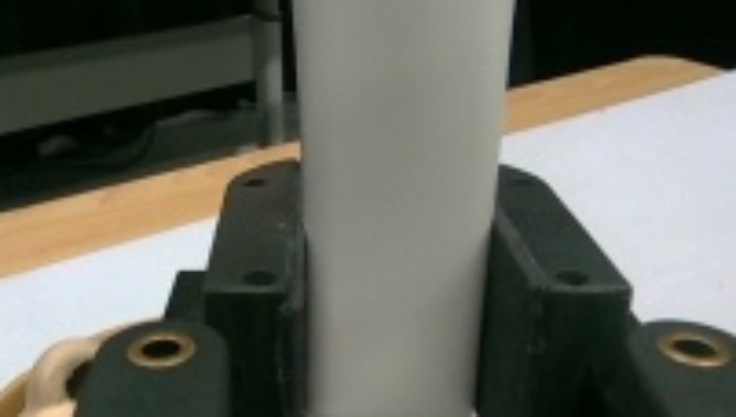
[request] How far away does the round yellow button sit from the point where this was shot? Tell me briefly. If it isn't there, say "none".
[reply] none
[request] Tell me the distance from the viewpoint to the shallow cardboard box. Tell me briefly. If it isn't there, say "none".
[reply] none
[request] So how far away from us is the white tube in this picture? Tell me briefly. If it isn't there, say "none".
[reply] Depth: 8.8 centimeters.
